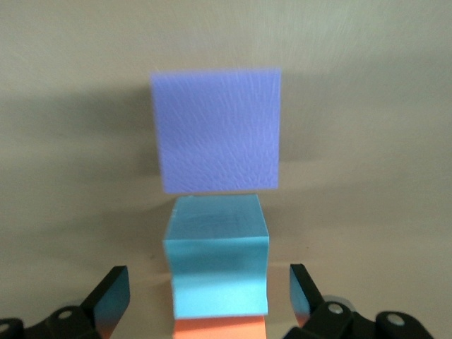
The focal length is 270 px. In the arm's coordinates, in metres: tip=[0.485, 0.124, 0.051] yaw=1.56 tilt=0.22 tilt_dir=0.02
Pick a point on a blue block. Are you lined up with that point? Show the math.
Blue block: pixel (217, 257)
Going straight down, the gripper lands at: (209, 270)
Error right in the picture ≈ 0.005 m
Error up in the picture ≈ 0.013 m
Picture right, in the arm's axes = (cos(yaw), sin(yaw)) = (cos(1.56), sin(1.56)) = (0.011, 1.000)
Picture up, in the arm's axes = (-sin(yaw), cos(yaw)) = (-1.000, 0.011)
Move = error right · picture right + error up · picture up = 0.005 · (0.011, 1.000) + 0.013 · (-1.000, 0.011) = (-0.013, 0.005) m
New position = tip + move = (0.485, 0.124) + (-0.013, 0.005) = (0.472, 0.129) m
Length of the move = √((-0.013)² + 0.005²) = 0.014 m
Lined up (within 0.02 m)? 0.014 < 0.02, so yes
